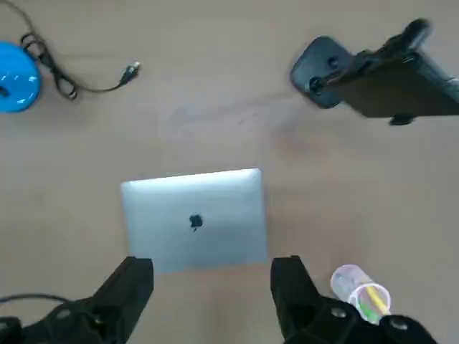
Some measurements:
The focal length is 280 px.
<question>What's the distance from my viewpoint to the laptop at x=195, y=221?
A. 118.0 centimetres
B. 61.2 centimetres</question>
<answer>B.</answer>
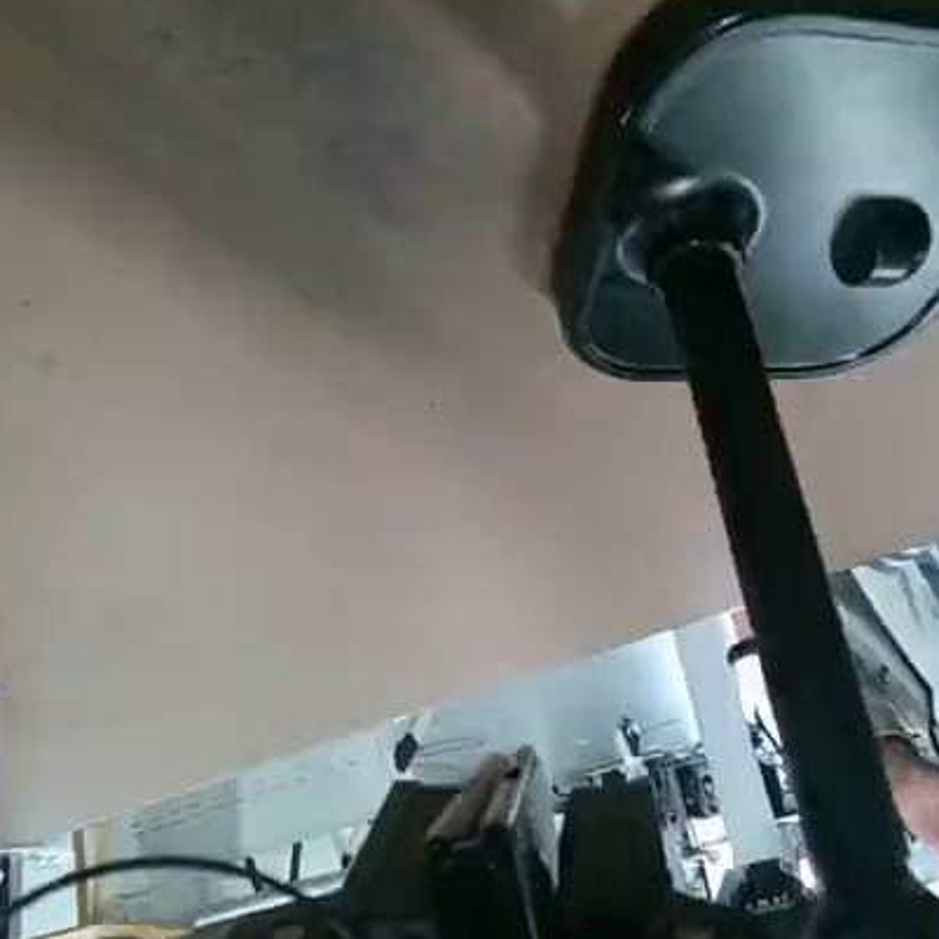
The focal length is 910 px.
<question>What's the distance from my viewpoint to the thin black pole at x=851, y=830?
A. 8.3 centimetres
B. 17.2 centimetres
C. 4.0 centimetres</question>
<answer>B.</answer>
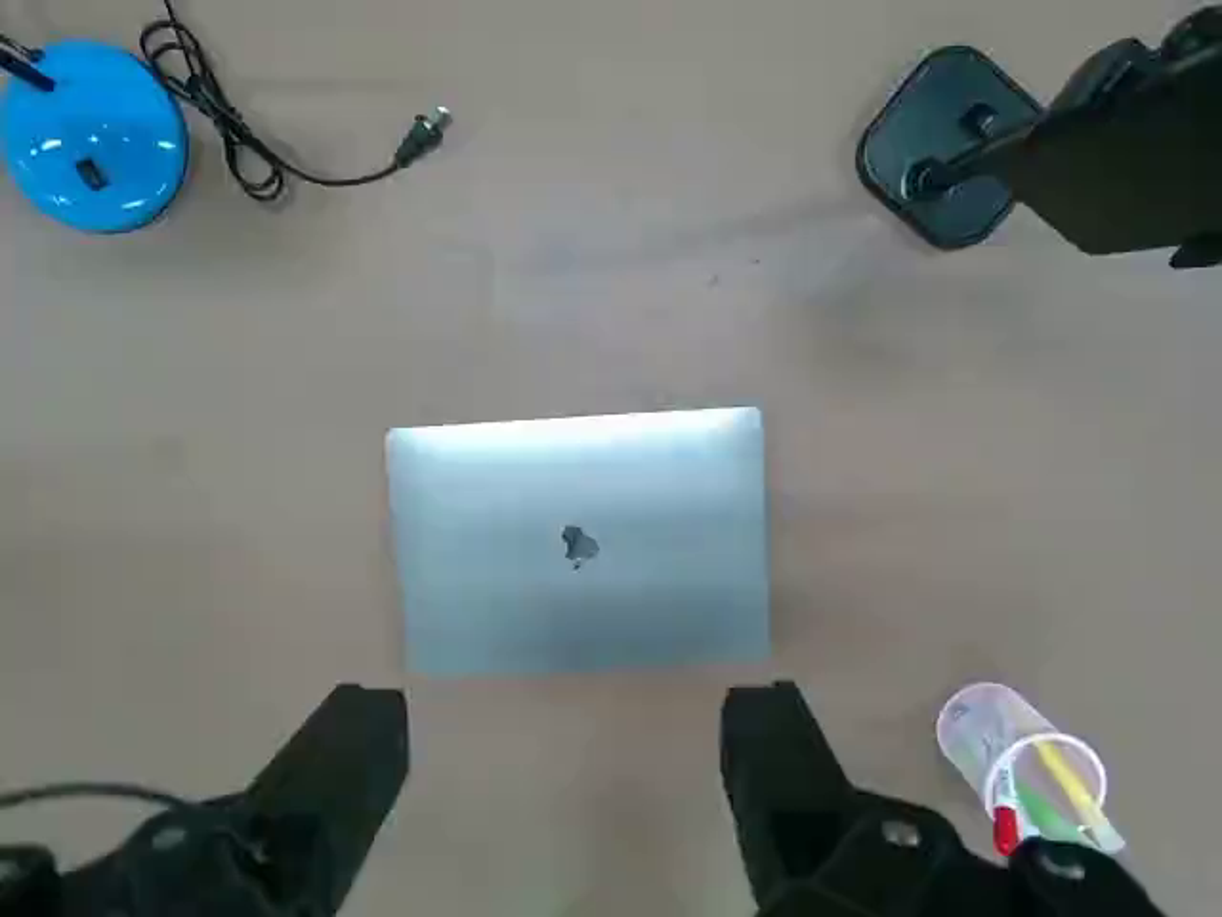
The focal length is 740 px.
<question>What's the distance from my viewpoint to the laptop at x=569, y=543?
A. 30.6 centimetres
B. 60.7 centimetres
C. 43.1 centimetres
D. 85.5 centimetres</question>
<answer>B.</answer>
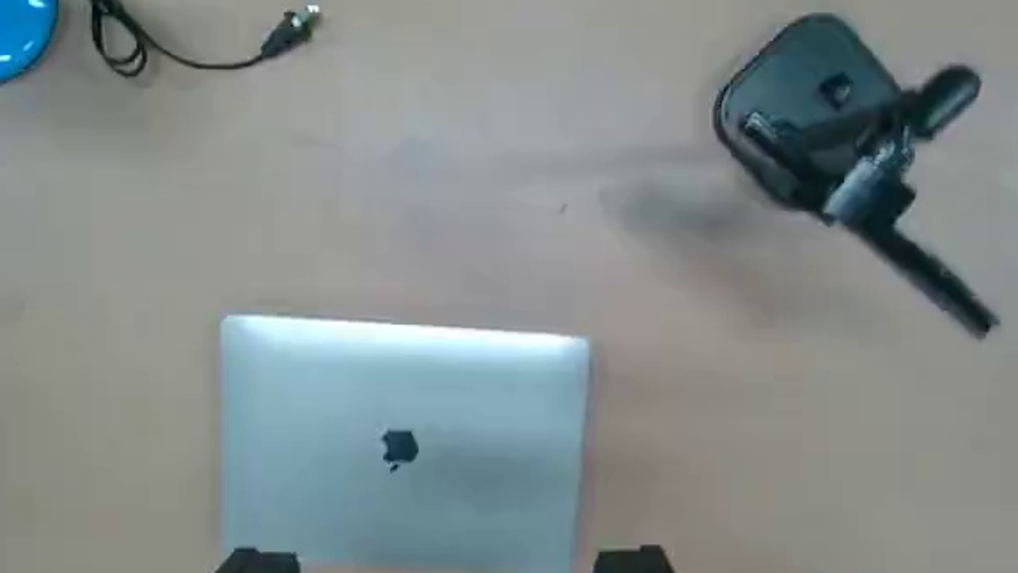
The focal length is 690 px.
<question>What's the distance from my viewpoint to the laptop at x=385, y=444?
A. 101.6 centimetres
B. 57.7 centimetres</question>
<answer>B.</answer>
